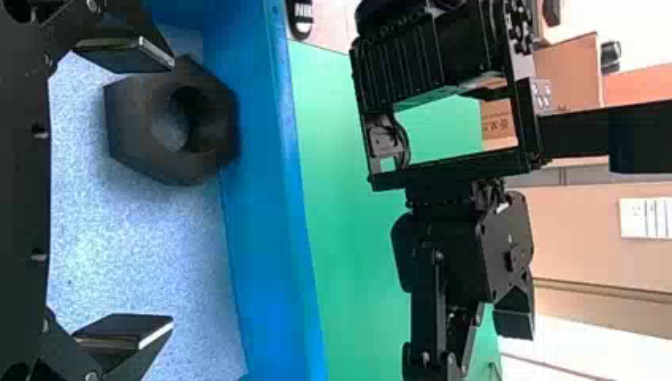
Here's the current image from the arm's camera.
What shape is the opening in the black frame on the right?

Roughly rectangular

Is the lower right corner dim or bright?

Very bright, washed out

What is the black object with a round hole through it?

A large hex nut

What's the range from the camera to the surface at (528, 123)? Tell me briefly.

It's roughly 15.2 cm from the lens.

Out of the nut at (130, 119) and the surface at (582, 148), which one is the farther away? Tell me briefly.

I think the nut at (130, 119).

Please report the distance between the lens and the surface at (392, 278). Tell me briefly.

Looks like 55.4 cm.

